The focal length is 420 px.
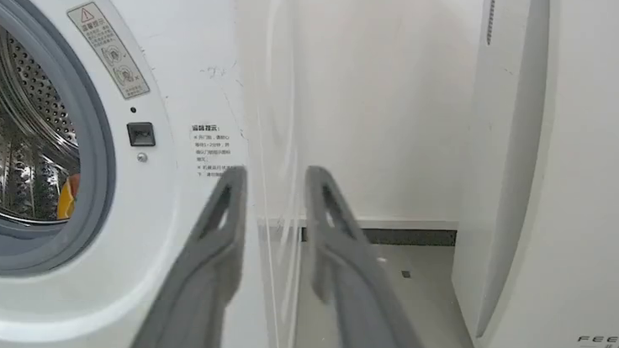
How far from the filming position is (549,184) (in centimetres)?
50.6

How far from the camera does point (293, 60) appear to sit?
2.503 feet

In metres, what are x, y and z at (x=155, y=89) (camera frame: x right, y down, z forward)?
(-0.128, -0.070, 0.330)

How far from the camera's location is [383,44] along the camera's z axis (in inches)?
30.96

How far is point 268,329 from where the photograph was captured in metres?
0.426

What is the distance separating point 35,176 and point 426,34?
73.0 cm

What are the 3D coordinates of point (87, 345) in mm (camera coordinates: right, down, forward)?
(-250, 194, 448)

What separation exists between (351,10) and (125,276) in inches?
23.51

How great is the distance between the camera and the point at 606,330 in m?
0.612

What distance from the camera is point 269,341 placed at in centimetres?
43.8

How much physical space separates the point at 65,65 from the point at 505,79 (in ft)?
1.618

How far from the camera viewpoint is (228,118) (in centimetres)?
31.8

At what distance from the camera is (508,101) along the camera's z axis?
529mm

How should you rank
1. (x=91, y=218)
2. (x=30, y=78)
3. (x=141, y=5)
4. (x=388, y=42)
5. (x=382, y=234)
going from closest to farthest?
(x=141, y=5), (x=91, y=218), (x=30, y=78), (x=388, y=42), (x=382, y=234)

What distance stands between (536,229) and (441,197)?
385 millimetres

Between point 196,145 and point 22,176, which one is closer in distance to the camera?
point 196,145

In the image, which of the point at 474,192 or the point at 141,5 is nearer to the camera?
the point at 141,5

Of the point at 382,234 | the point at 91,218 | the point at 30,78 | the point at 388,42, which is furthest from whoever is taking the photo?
the point at 382,234

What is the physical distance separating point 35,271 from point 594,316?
715 millimetres

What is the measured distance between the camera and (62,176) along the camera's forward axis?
0.656 m

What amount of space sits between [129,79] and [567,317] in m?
0.636

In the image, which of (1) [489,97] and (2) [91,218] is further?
(1) [489,97]

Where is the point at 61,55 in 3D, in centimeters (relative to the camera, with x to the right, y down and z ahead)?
(-20.5, -9.8, 31.9)
